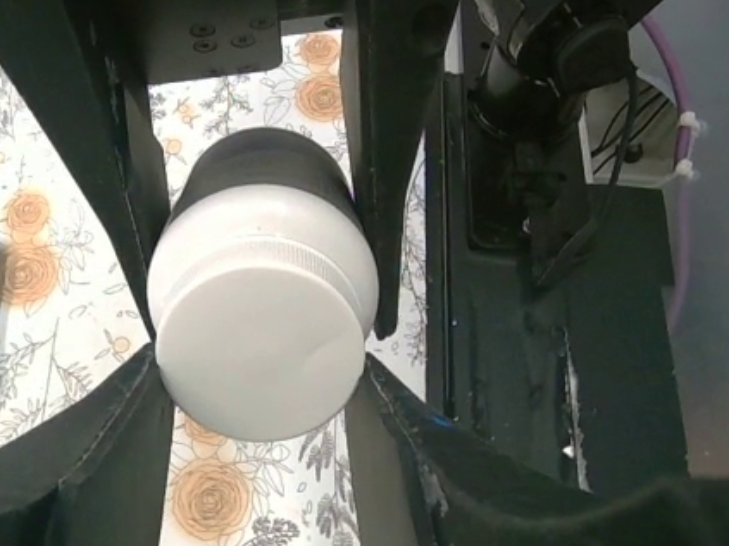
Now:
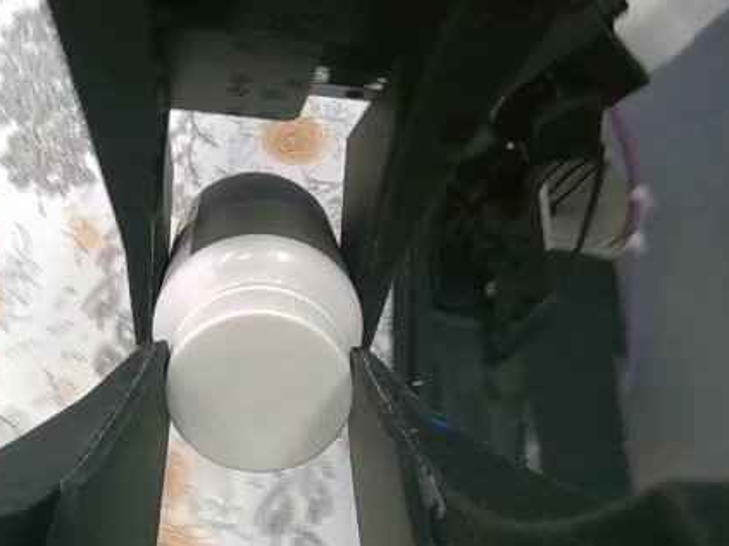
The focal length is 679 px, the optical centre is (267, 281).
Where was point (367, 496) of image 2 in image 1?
on the gripper
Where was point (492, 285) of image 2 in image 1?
[527, 222]
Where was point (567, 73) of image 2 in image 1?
out of view
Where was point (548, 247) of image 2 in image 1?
[589, 181]
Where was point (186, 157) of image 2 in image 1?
[223, 124]
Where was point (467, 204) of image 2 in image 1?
[501, 144]
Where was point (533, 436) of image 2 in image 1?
[573, 369]
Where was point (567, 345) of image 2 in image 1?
[610, 277]
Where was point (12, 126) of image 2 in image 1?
hidden
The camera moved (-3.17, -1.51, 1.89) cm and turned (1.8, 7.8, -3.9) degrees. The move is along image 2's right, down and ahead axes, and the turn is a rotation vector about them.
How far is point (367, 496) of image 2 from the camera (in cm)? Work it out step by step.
Same point in image 1: it moves with the camera, so can't triangulate
Estimated depth ≈ 11.7 cm
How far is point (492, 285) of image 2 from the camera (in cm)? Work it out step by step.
Same point in image 1: (527, 222)
Lens distortion: small
With the camera's turn undone = (527, 222) rotated by (-1.8, -7.8, 3.9) degrees = (428, 259)
Parallax in x = 428 - 492 = -64 px
Pixels from centre = 428 - 267 = 161 px
Depth = (focal length * move right - pixels from centre * move ahead) / parallax = (679 * (-3.17) - 161 * 1.89) / (-64) = (-2152.43 - 304.29) / (-64) = -2456.72 / (-64) = 38.4 cm
